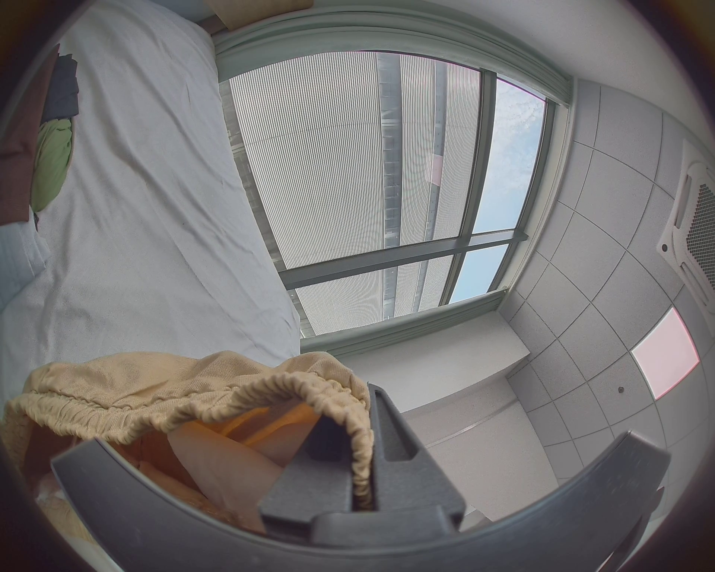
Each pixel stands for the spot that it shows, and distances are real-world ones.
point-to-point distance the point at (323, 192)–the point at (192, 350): 1.11m
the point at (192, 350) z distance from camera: 0.36m
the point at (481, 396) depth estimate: 2.05m
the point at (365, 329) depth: 1.92m
